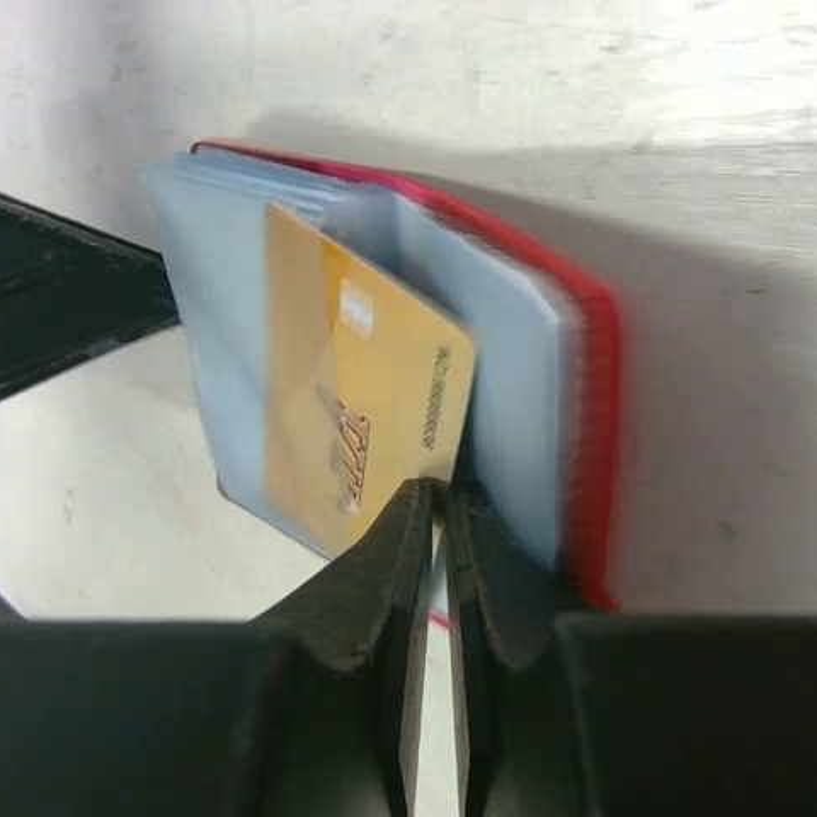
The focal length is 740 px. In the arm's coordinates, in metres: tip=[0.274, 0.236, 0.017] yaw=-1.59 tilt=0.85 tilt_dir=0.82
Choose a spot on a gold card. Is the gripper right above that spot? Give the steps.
Gold card: at (371, 356)
Going straight down, the gripper lands at: (480, 476)
Offset right in the image ~ -0.012 m
Offset up in the image ~ 0.029 m
Image right, in the arm's axes = (cos(yaw), sin(yaw)) = (cos(-1.59), sin(-1.59)) = (-0.019, -1.000)
Image up, in the arm's axes = (-sin(yaw), cos(yaw)) = (1.000, -0.019)
Move = offset right * image right + offset up * image up = -0.012 * (-0.019, -1.000) + 0.029 * (1.000, -0.019) = (0.029, 0.011) m
New position = tip + move = (0.274, 0.236) + (0.029, 0.011) = (0.303, 0.247) m
Length of the move = sqrt(0.029**2 + 0.011**2) = 0.031 m
Lined up (within 0.02 m)? 0.031 >= 0.02, so no
